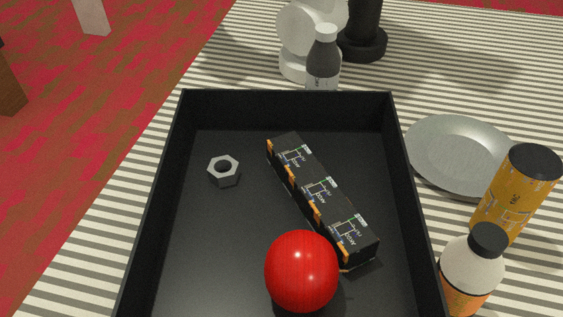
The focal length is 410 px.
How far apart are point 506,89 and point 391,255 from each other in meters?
0.420

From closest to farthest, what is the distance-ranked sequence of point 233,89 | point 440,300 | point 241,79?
point 440,300 → point 233,89 → point 241,79

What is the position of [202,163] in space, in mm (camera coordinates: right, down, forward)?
(-113, 7, 590)

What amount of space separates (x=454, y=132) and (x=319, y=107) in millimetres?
213

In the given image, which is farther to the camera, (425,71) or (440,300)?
(425,71)

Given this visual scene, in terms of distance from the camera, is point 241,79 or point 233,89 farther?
point 241,79

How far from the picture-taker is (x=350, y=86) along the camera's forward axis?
72.1 centimetres

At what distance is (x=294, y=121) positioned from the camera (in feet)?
2.064

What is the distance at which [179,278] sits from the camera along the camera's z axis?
46.6cm

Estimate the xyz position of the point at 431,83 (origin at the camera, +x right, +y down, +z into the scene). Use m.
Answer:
(0.266, -0.134, 0.728)

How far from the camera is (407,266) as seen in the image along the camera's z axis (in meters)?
0.476

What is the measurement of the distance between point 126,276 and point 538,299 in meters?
0.436

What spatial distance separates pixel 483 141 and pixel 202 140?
42.3 cm

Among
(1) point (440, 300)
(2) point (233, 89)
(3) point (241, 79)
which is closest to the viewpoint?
(1) point (440, 300)

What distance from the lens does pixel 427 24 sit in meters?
0.873

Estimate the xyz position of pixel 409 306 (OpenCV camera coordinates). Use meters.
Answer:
(0.138, 0.160, 0.443)

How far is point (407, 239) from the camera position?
19.05 inches

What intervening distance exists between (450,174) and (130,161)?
455mm

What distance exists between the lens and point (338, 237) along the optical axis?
456 millimetres

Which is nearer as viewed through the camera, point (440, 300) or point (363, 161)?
point (440, 300)

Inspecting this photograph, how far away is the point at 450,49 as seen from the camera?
0.804 meters

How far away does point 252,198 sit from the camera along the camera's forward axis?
546mm

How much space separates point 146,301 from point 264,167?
233 millimetres
